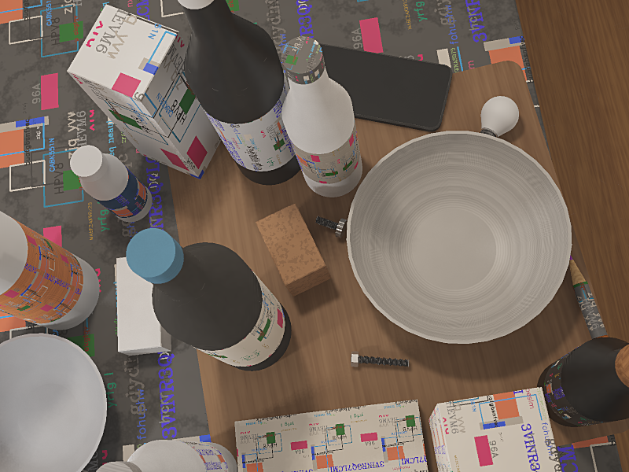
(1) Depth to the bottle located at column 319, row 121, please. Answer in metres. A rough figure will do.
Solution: 0.61
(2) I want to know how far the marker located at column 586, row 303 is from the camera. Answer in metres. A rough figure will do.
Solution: 0.69
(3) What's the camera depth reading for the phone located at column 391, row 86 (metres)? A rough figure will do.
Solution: 0.78
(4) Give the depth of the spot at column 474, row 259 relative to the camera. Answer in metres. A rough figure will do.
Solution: 0.72
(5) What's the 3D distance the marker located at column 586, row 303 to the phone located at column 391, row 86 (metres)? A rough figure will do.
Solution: 0.29
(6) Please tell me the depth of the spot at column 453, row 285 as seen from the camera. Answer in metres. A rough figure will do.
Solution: 0.72
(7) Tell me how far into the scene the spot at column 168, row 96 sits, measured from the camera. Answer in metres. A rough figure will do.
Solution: 0.65
